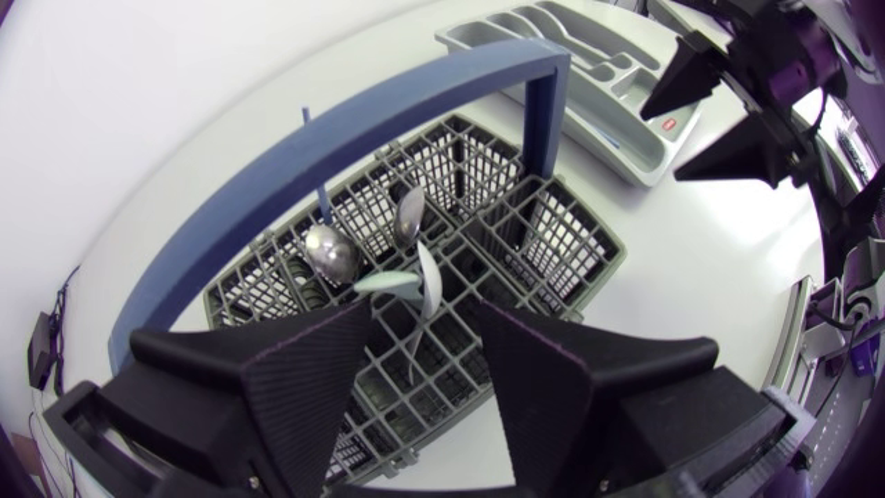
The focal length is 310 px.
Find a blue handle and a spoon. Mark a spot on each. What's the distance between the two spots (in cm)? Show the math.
Blue handle: pixel (462, 76), depth ~ 7.8 cm
Spoon: pixel (329, 248), depth ~ 14.2 cm
Offset across the image ~ 7.6 cm
Depth offset = 14.2 - 7.8 = 6.4 cm
Straight-line distance = sqrt(offset across the image**2 + depth offset**2) = sqrt(7.6**2 + 6.4**2) = 9.9 cm
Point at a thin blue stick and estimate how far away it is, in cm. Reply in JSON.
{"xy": [324, 199], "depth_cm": 17.6}
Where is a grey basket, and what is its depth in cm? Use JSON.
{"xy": [477, 227], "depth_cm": 16.4}
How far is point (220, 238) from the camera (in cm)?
6.1
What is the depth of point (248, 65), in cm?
45.9
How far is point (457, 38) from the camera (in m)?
0.418
